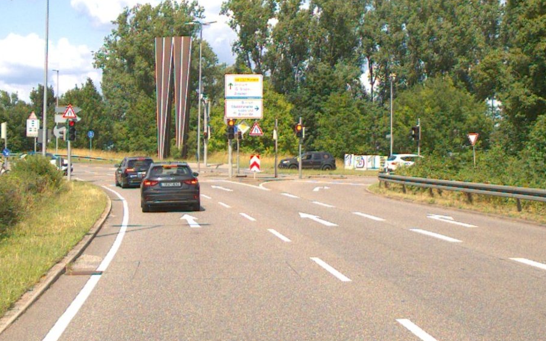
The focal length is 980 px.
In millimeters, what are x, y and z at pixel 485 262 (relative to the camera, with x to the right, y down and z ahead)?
(3215, 1323, 14971)

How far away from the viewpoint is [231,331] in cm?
870

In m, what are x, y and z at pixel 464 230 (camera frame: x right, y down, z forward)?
(4.15, 1.25, 21.44)

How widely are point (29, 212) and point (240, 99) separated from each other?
36.3 meters

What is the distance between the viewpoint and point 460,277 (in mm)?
12944

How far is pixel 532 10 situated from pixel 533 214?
2371cm

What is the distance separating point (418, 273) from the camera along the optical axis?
43.8ft

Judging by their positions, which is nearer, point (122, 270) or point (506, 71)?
point (122, 270)

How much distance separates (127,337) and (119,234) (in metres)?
11.5

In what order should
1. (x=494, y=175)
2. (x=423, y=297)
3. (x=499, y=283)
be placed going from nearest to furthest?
(x=423, y=297) → (x=499, y=283) → (x=494, y=175)

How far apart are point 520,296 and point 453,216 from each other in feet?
48.3

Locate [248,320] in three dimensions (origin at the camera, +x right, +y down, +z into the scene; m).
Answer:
(-0.24, 1.38, 9.41)

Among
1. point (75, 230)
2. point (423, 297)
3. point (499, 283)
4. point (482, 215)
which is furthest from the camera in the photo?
point (482, 215)

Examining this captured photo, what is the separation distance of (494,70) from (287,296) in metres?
38.9

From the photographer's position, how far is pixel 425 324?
9.31 m

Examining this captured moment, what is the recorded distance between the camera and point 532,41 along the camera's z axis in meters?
52.3

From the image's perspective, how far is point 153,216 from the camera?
26.1 metres

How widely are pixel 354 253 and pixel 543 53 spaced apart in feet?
107

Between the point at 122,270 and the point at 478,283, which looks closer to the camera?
the point at 478,283

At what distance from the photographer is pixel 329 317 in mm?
9654

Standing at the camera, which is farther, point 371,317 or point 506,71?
point 506,71

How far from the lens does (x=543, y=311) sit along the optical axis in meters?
10.2

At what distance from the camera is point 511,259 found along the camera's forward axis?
15391 mm
